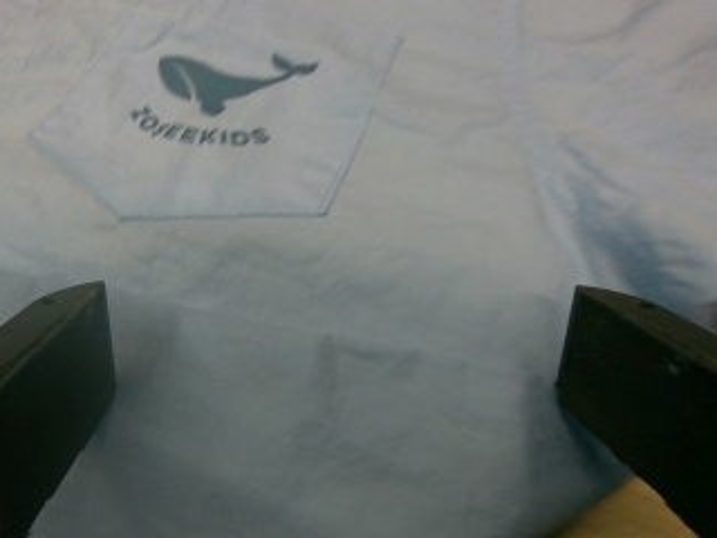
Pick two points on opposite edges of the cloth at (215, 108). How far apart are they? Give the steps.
Real span ≈ 8.8 cm
Edge pixels: (59, 108), (370, 108)
Apparent span = 370 − 59 = 311 px
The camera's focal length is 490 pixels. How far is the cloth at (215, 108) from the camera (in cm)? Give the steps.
Distance = focal length × real span ÷ apparent span = 490 × 8.8 ÷ 311 = 13.9 cm
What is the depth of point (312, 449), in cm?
9.4
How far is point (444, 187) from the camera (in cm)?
12.3
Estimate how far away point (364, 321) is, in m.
0.106
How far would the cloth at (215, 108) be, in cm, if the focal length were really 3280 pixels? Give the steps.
Distance = focal length × real span ÷ apparent span = 3280 × 8.8 ÷ 311 = 92.8 cm
